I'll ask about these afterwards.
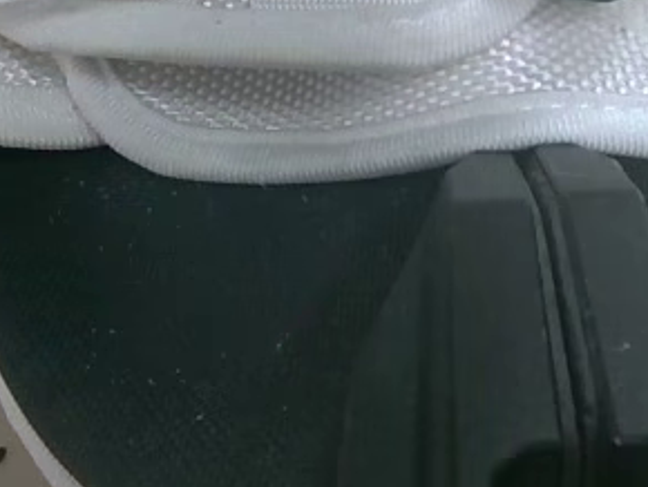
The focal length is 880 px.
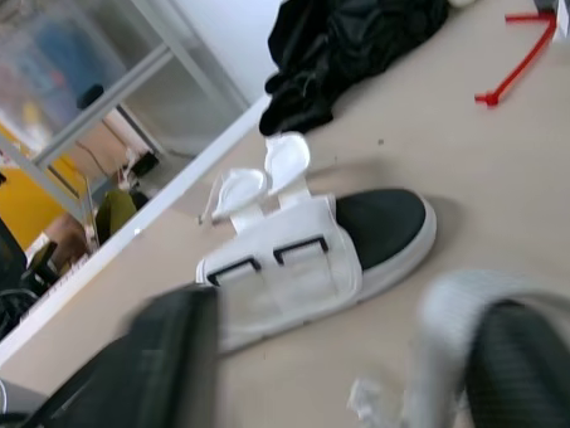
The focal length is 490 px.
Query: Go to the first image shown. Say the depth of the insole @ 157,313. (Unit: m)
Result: roughly 0.102 m
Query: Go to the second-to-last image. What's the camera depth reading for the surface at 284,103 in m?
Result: roughly 0.101 m
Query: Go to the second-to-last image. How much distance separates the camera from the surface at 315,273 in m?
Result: roughly 0.099 m
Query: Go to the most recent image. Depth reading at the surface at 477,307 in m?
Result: roughly 0.082 m
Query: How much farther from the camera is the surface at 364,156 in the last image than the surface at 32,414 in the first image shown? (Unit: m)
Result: 0.377 m
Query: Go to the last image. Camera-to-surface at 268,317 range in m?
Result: roughly 0.333 m
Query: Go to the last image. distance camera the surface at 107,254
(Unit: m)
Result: roughly 0.756 m
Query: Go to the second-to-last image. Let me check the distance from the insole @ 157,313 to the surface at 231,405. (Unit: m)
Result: roughly 0.014 m
